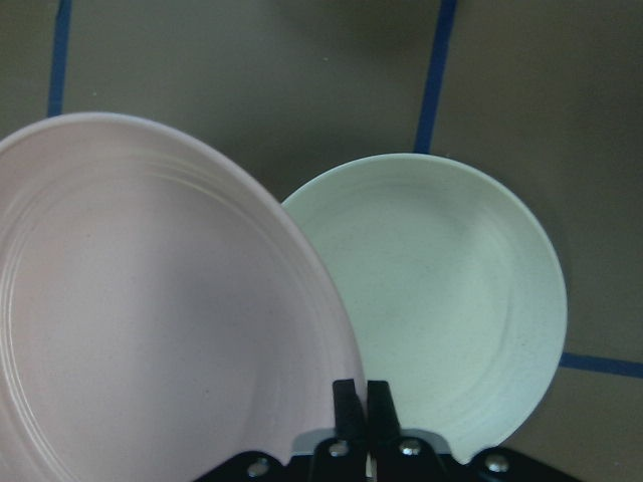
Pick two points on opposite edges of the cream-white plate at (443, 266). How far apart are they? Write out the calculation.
Actual size ≈ 18.9 cm
Edges: (384, 154), (515, 428)
Size in the image = √((515 - 384)² + (428 - 154)²) = 304 px
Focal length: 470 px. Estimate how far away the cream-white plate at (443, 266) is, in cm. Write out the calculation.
Distance = focal length × actual size / size in the image = 470 × 18.9 / 304 = 29.2 cm
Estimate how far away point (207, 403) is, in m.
0.185
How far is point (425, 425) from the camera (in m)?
0.310
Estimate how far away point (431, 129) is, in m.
0.296
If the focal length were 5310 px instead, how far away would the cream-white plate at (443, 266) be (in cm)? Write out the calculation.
Distance = focal length × actual size / size in the image = 5310 × 18.9 / 304 = 330.1 cm
